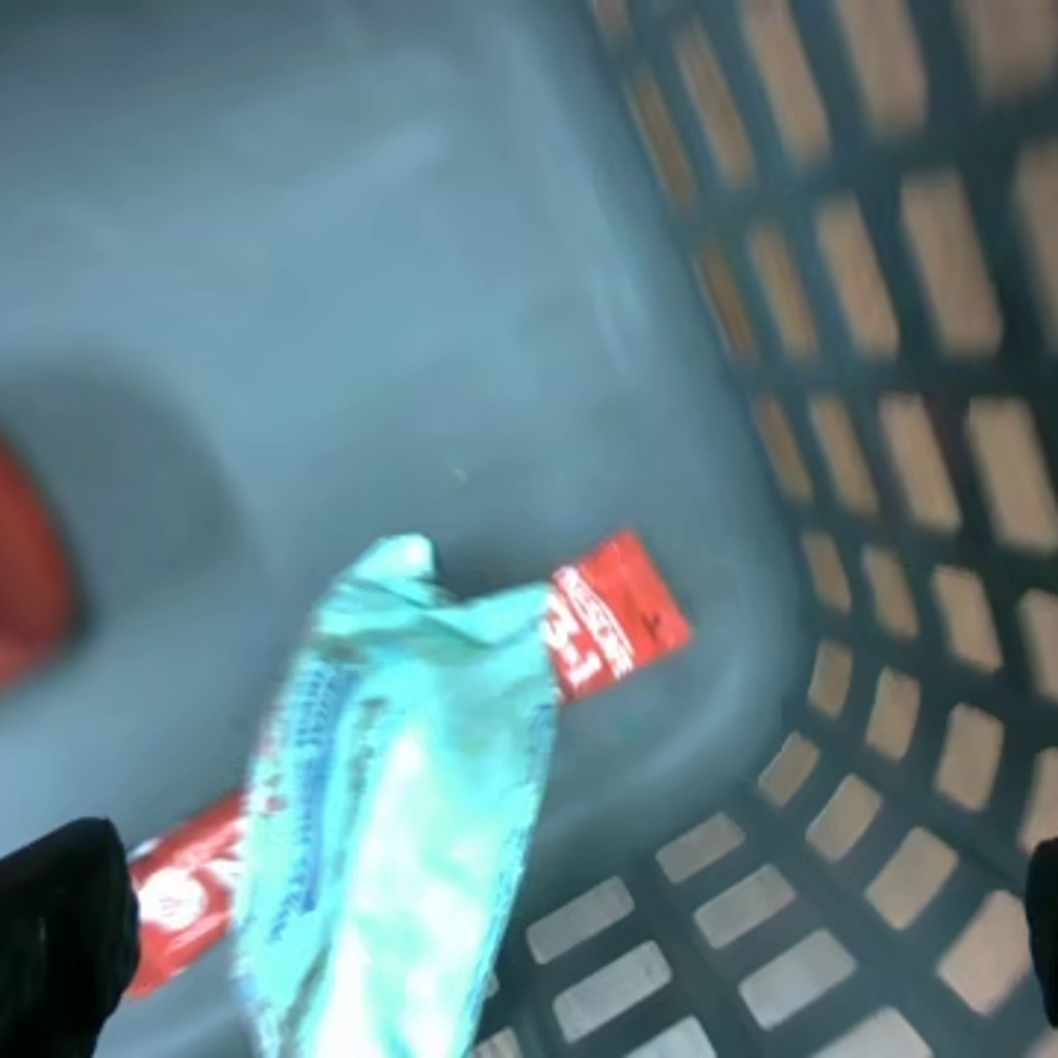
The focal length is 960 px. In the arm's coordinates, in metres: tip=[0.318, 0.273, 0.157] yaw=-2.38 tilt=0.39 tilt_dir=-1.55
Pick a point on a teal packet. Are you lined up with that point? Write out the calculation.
Teal packet: pixel (407, 739)
Going straight down, the gripper lands at: (473, 644)
Gap right in the picture ≈ -0.012 m
Gap up in the picture ≈ -0.014 m
Picture right, in the arm's axes = (cos(yaw), sin(yaw)) = (cos(-2.38), sin(-2.38)) = (-0.724, -0.690)
Picture up, in the arm's axes = (-sin(yaw), cos(yaw)) = (0.690, -0.724)
Move = gap right * picture right + gap up * picture up = -0.012 * (-0.724, -0.690) + (-0.014) * (0.690, -0.724) = (-0.001, 0.018) m
Goal = tip + move = (0.318, 0.273) + (-0.001, 0.018) = (0.317, 0.291) m
Distance to move = sqrt((-0.001)^2 + 0.018^2) = 0.018 m
Lined up (within 0.02 m)? 0.018 < 0.02, so yes
